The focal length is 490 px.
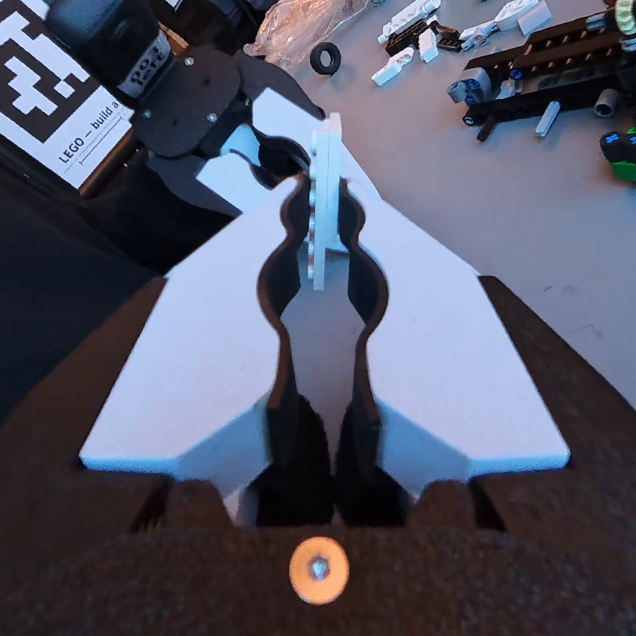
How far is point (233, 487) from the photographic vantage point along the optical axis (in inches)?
3.05

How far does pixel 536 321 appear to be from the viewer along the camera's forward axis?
8.6cm

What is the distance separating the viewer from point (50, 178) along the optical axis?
609 millimetres

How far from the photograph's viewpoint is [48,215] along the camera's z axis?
0.35m

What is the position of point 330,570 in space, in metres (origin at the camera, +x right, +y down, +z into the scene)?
(0.001, 0.026, 0.057)

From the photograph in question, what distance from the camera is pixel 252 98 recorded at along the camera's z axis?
26.2cm

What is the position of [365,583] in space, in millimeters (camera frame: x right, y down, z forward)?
(5, 25, 54)

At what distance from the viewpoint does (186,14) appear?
2462mm

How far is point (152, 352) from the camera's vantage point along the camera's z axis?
0.08 m

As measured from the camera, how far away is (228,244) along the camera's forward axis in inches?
4.09

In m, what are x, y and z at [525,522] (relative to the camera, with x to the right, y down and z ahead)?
(0.024, 0.023, 0.062)

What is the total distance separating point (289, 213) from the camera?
11.4 cm
